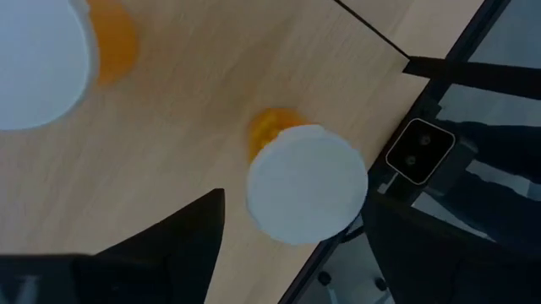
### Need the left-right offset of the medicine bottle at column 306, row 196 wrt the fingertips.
0.2 cm right

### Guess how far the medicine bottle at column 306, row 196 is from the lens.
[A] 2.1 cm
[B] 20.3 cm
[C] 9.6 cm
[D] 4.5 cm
[C]

